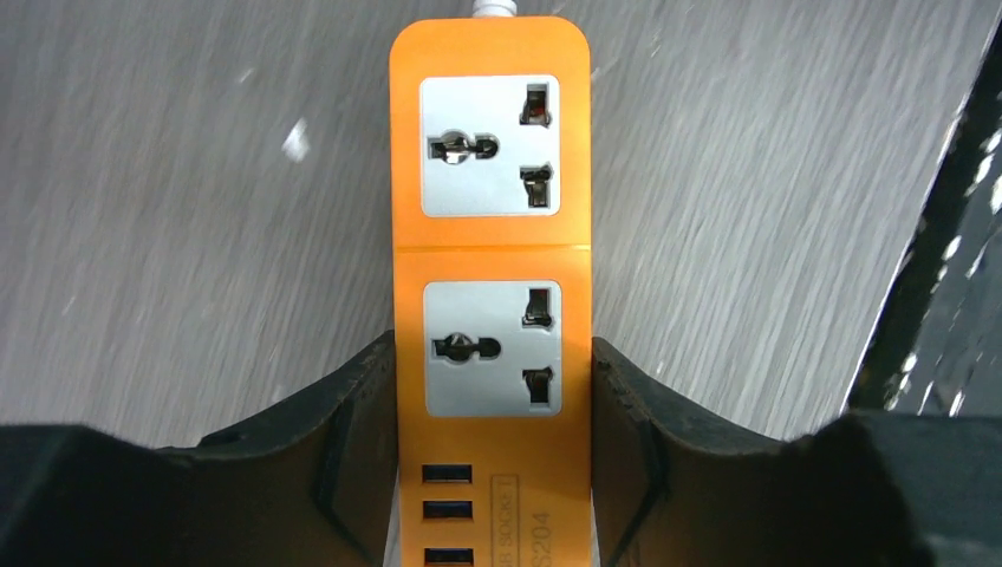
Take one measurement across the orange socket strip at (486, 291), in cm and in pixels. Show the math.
Physical size ≈ 4.8 cm
Edges: (394, 292), (591, 290)
Size in pixels = √((591 - 394)² + (292 - 290)²) = 197 px
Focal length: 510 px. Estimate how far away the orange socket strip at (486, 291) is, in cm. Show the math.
Depth = focal length × physical size / size in pixels = 510 × 4.8 / 197 = 12.4 cm
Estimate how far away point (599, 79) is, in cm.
15.6
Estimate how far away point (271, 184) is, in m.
0.164
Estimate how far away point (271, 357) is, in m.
0.168
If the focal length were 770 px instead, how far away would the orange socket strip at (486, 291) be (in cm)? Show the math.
Depth = focal length × physical size / size in pixels = 770 × 4.8 / 197 = 18.8 cm
